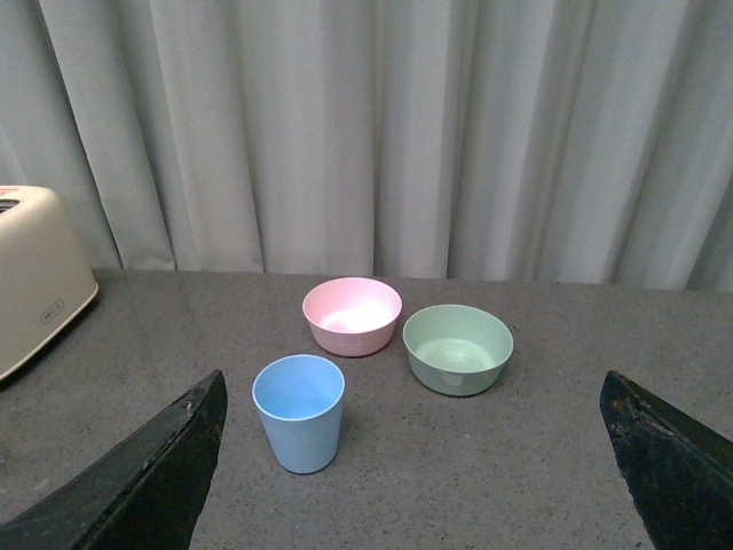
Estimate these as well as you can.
The range from the camera to the surface at (431, 146) is 60.3 cm.
The surface at (449, 332) appears at a camera distance of 55.2 cm.
The photo places the surface at (686, 503) at a depth of 7.7 cm.
The camera depth at the surface at (698, 165) is 60.9 cm.
The range from the camera to the surface at (13, 470) is 41.0 cm.
